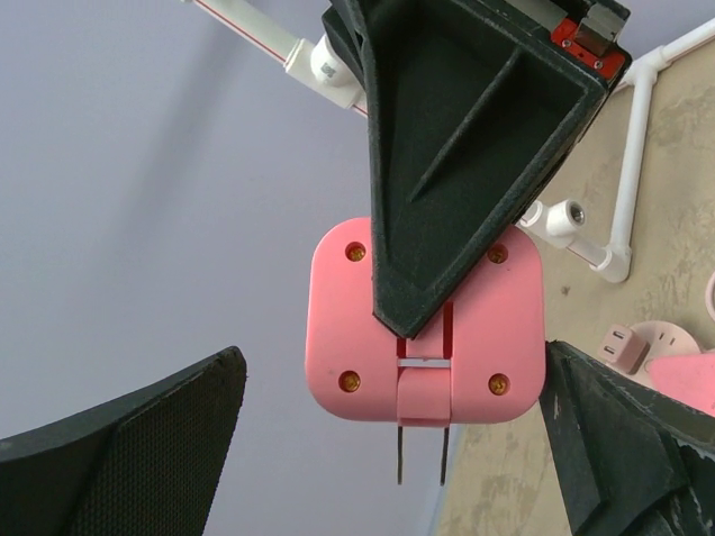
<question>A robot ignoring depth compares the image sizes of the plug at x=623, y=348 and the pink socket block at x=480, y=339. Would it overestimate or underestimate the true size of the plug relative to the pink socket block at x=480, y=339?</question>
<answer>underestimate</answer>
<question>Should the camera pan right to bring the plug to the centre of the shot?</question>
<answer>yes</answer>
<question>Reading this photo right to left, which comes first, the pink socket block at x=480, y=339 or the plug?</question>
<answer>the plug</answer>
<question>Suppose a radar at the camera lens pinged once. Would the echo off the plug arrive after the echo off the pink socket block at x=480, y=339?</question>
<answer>yes</answer>
